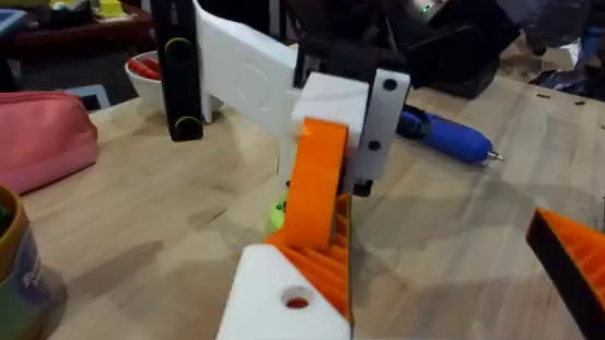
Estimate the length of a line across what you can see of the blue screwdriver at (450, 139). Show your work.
Physical span ≈ 4.5 cm
Opposite edges: (445, 152), (457, 123)
Span in pixels = √((457 − 445)² + (152 − 123)²) = 31 px
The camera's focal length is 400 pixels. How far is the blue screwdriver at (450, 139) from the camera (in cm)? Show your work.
Distance from the camera = focal length × physical span / span in pixels = 400 × 4.5 / 31 = 58.1 cm
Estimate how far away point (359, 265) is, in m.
0.394
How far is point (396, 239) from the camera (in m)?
0.429
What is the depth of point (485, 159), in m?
0.557
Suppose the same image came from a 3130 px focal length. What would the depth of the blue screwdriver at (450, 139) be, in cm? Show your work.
Distance from the camera = focal length × physical span / span in pixels = 3130 × 4.5 / 31 = 454.4 cm
